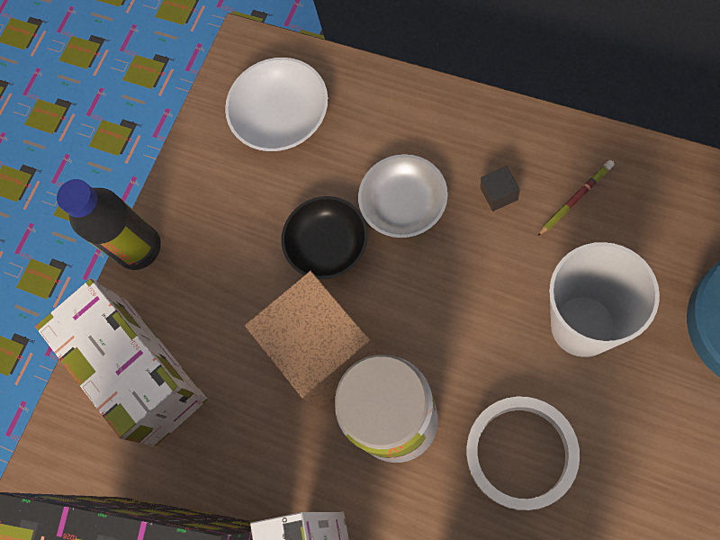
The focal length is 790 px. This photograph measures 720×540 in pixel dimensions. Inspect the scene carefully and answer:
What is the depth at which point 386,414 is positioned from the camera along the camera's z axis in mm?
577

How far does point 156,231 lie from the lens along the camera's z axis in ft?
2.597

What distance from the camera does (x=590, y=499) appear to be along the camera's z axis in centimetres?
67.1

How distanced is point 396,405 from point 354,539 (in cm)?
17.6

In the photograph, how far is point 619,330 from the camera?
2.233 ft

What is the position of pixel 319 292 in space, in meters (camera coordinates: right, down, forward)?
(-0.035, 0.019, 0.674)

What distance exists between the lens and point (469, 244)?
751 mm

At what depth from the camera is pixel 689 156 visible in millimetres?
748

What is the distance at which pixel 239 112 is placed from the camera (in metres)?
0.812

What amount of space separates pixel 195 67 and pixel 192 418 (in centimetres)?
129.1

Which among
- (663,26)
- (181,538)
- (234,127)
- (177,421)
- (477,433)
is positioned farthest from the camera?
(663,26)

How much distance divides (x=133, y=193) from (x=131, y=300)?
105.3 cm

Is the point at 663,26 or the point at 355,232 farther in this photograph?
the point at 663,26

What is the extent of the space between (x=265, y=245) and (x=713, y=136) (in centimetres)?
64.2

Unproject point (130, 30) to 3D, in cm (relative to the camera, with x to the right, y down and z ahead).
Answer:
(-55.4, -58.0, 190.4)

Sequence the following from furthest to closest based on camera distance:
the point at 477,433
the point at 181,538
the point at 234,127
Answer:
the point at 234,127, the point at 477,433, the point at 181,538

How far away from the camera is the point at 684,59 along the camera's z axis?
0.920 meters

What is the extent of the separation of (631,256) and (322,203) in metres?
0.295

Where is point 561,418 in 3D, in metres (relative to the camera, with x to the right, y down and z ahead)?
(0.171, 0.126, 0.670)

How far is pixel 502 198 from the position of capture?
0.734 m

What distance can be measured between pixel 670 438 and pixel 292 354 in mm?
332

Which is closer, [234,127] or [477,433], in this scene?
[477,433]
